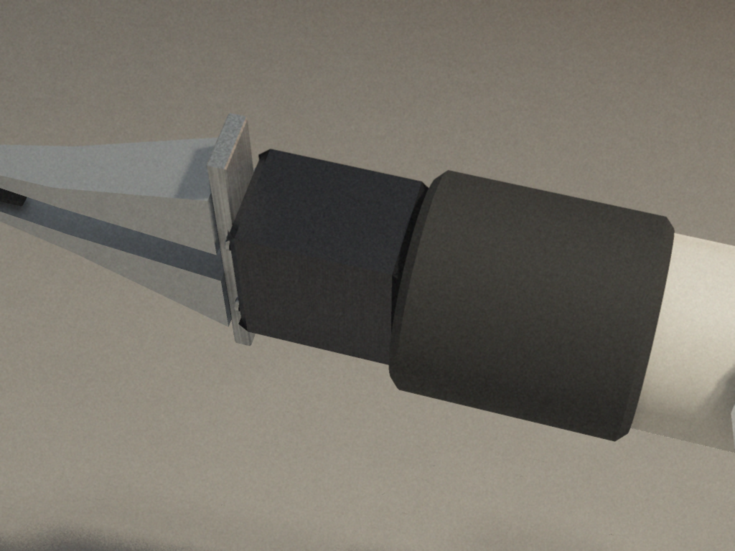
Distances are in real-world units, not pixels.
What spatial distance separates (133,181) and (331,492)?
35.6 centimetres

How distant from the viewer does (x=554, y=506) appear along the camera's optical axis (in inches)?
29.16

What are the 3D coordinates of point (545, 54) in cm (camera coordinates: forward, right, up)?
(204.9, 25.8, 32.0)

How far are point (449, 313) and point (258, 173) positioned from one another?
7.5 centimetres

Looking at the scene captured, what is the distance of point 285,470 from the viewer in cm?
76.8

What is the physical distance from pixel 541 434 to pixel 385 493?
12.2 cm

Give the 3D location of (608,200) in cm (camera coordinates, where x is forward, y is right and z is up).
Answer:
(131.1, 22.3, 6.9)

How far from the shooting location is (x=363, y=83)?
70.61 inches

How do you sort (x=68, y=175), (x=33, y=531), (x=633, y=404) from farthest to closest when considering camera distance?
(x=33, y=531), (x=68, y=175), (x=633, y=404)

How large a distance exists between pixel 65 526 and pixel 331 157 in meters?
0.77

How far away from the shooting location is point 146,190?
42.0cm

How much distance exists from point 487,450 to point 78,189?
0.42 m

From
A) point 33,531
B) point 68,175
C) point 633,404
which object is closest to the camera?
point 633,404

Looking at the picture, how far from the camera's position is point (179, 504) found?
2.386ft

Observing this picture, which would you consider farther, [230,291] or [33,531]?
[33,531]

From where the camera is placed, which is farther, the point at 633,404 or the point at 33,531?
the point at 33,531

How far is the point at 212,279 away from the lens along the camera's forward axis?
44.5 cm

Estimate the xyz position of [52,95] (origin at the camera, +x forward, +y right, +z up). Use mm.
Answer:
(1657, -368, 210)

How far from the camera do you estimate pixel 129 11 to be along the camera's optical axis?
228.4 cm

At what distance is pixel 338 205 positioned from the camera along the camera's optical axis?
0.42 m

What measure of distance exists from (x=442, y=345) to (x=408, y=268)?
0.02 m

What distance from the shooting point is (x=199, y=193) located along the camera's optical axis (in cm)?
41.2
